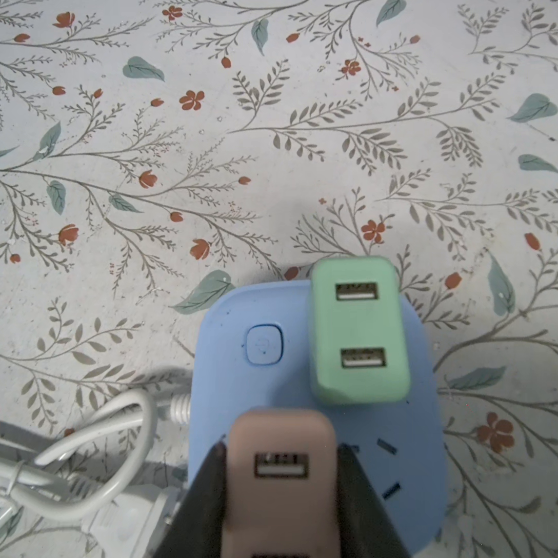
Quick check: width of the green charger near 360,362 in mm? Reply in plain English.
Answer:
The green charger near 360,362 is approximately 27 mm in width.
